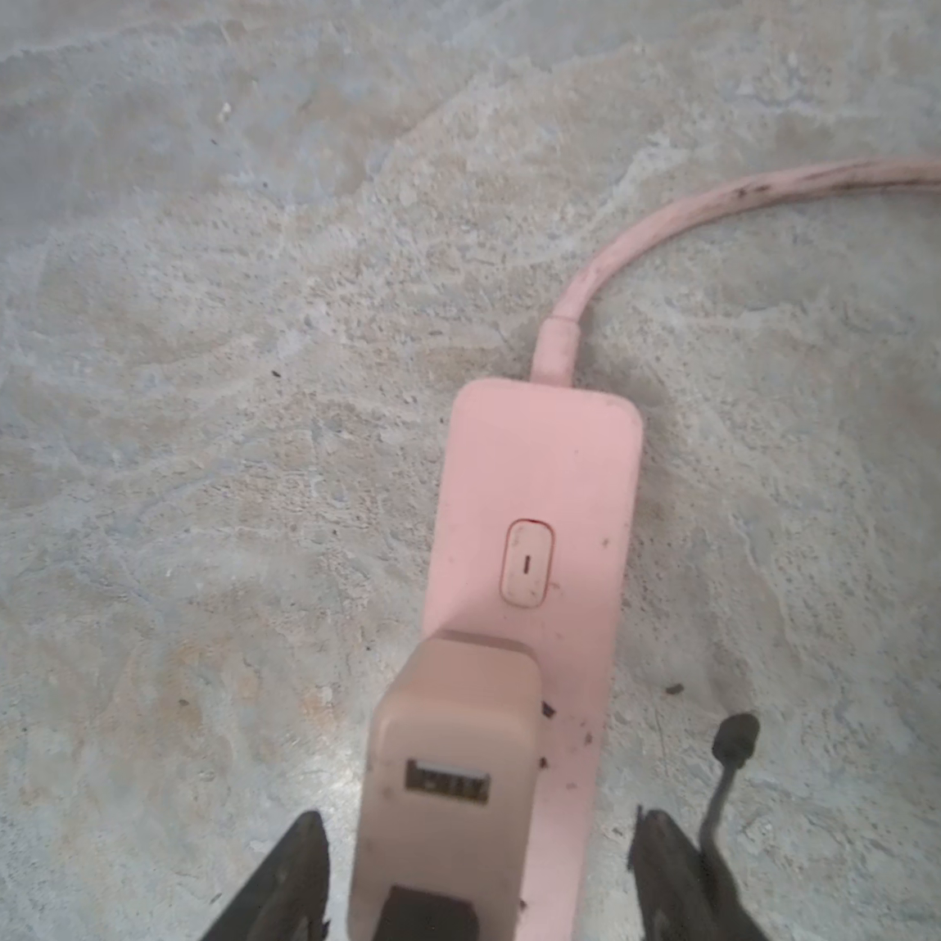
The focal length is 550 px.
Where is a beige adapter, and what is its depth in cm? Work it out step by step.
Position in the image: (457, 718)
Edges: (363, 792), (530, 815)
Apparent size = sqrt((530 - 363)^2 + (815 - 792)^2) = 169 px
Physical size: about 2.5 cm
Distance = focal length * physical size / apparent size = 550 * 2.5 / 169 = 8.1 cm
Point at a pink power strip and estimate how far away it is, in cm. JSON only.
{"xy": [544, 445], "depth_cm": 12.3}
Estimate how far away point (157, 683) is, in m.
0.162
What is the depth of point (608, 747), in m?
0.152
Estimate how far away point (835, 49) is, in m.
0.146
